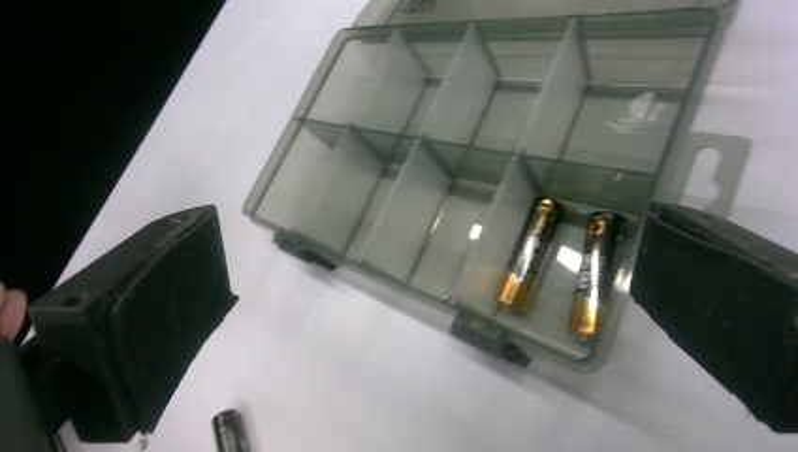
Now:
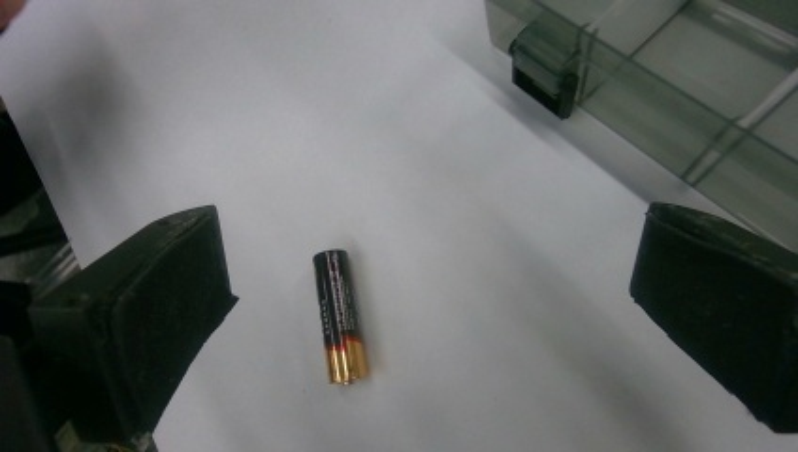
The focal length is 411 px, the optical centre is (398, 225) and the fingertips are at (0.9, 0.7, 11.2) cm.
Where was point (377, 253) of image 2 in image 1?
[257, 402]
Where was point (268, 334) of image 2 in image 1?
out of view
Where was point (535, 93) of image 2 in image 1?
[314, 258]
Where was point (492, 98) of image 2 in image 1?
[300, 269]
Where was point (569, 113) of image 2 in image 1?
[337, 265]
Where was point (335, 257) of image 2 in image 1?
[224, 416]
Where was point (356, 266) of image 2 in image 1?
[246, 417]
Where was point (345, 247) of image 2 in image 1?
[236, 406]
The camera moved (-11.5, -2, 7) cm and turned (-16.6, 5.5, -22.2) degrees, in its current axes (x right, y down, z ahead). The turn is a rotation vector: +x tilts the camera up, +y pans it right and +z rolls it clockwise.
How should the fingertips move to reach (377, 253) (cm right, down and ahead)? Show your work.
In image 1: (257, 402)
Lens distortion: small
Without the rotation = (257, 402) rotated by (16.6, -5.5, 22.2) degrees = (188, 210)
Disparity in x = 188 - 377 = -189 px
Pixels from centre = 188 - 398 = -210 px
Depth = (focal length × move right - pixels from centre × move ahead) / disparity = (411 × (-11.5) - (-210) × 7) / (-189) = (-4726.5 - (-1470)) / (-189) = -3256.5 / (-189) = 17.2 cm
Right of the camera = (x - centre x) × depth / focal length = (377 - 398) × 17.2 / 411 = -0.9 cm
Down from the camera = (y - centre y) × depth / focal length = (253 - 225) × 17.2 / 411 = 1.2 cm
From the fingertips = (right, down, depth) - fingertips = (-0.9, 1.2, 17.2) - (0.9, 0.7, 11.2) = (-1.8, 0.5, 6.0) cm
Between the fingers? no
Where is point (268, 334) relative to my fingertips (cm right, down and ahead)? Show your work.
In image 1: out of view, so can't triangulate
Depth by eye ≈ 17.2 cm
Right of the camera = (x - centre x) × depth / focal length = (268 - 398) × 17.2 / 411 = -5.4 cm
Down from the camera = (y - centre y) × depth / focal length = (334 - 225) × 17.2 / 411 = 4.6 cm
From the fingertips = (right, down, depth) - fingertips = (-5.4, 4.6, 17.2) - (0.9, 0.7, 11.2) = (-6.3, 3.9, 6.0) cm
Between the fingers? no
